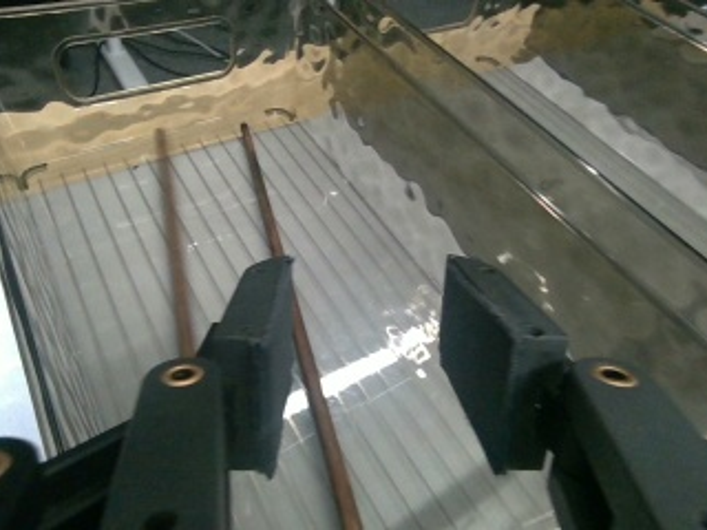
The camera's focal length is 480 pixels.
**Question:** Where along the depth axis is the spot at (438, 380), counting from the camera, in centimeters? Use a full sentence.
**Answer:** From where the picture was taken, the spot at (438, 380) is about 19.6 cm away.

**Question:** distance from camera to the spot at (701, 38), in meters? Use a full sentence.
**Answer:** In camera coordinates, the spot at (701, 38) has a depth of 0.290 m.

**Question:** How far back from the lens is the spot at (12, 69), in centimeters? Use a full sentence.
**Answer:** The distance between the lens and the spot at (12, 69) is 19.0 cm.

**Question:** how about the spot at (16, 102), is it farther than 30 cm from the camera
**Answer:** no

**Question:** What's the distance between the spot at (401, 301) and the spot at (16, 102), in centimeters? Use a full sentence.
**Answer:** The spot at (16, 102) lies at a distance from the spot at (401, 301) of about 19.0 cm.

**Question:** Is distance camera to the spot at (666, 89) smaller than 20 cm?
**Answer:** no

